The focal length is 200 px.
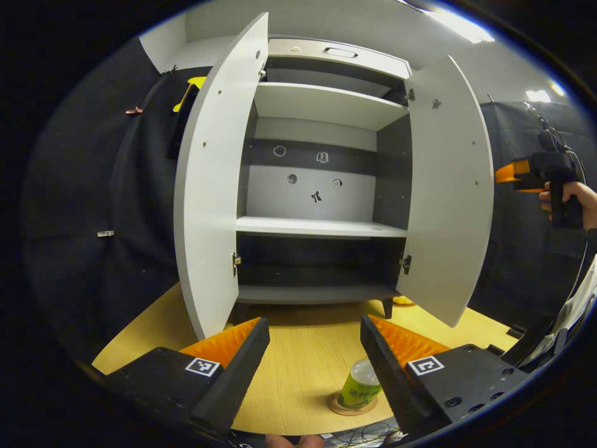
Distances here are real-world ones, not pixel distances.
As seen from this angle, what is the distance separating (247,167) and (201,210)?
0.430 metres

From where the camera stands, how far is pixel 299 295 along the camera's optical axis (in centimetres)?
48.3

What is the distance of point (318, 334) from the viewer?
1.562 feet

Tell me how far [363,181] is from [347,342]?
25.92 inches

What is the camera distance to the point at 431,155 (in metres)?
0.400

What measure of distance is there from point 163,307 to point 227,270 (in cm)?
41.2

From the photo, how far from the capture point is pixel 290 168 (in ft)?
2.364

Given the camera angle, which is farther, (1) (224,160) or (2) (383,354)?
(1) (224,160)

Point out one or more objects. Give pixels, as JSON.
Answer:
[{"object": "coaster", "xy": [337, 405]}]

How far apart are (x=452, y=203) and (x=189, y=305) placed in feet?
1.708

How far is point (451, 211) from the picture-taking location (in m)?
0.338

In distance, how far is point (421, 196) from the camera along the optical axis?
1.452ft

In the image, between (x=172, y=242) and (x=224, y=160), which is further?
(x=172, y=242)

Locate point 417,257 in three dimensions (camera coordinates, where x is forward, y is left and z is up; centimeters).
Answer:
(43.8, -30.4, -9.7)

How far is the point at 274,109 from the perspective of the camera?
0.612 metres

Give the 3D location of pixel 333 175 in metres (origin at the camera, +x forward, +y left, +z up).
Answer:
(0.739, -0.134, 0.212)

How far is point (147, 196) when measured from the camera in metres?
0.730

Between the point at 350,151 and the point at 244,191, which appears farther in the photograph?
the point at 350,151
